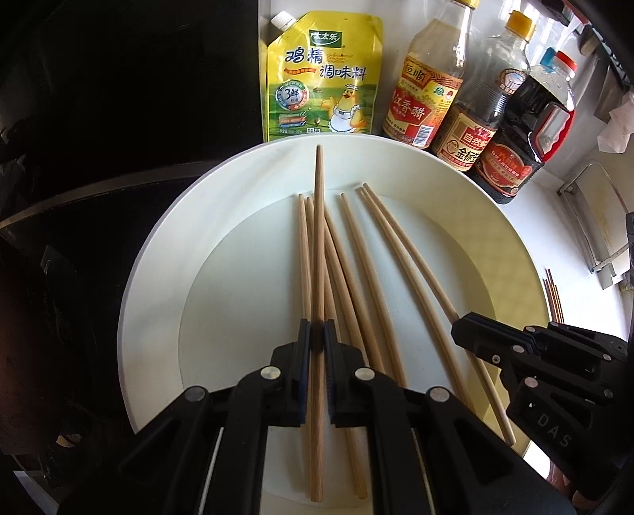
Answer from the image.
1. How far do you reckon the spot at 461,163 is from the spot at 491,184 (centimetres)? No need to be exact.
The distance is about 6 centimetres.
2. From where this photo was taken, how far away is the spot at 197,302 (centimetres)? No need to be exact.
16 centimetres, roughly.
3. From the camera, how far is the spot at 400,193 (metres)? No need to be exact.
It's 0.21 metres away.
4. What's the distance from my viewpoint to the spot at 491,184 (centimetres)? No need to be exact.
That's 26 centimetres.
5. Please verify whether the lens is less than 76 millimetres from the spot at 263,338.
No.
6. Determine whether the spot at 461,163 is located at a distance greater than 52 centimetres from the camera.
No.
